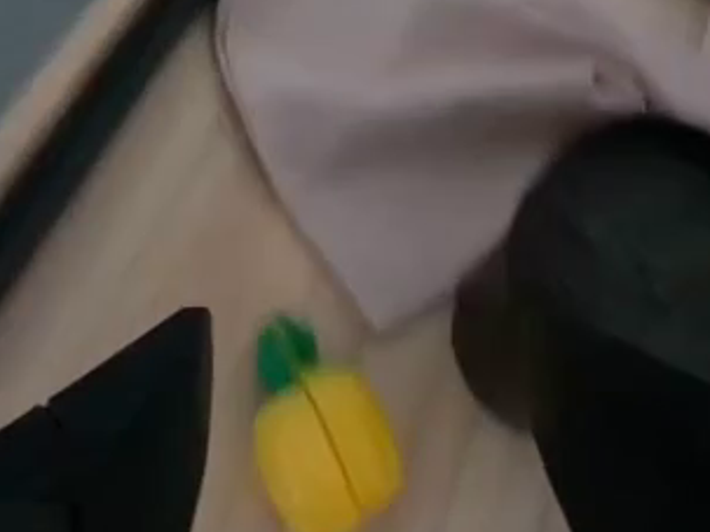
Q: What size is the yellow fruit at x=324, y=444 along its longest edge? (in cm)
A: About 7.5 centimeters.
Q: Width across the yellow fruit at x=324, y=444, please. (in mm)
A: About 43 millimeters.
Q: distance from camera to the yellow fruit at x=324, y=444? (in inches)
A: About 9.7 inches.
